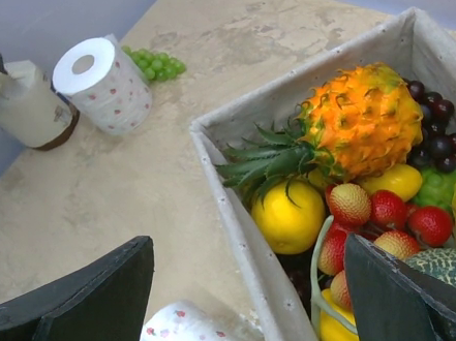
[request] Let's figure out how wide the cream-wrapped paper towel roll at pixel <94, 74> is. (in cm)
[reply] Around 15.2 cm across.
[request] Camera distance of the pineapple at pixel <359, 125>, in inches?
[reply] Close to 13.2 in.
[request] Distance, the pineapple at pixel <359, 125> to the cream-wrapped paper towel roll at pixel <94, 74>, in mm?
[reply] My estimate is 420 mm.
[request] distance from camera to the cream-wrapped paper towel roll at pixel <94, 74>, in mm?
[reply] Close to 586 mm.
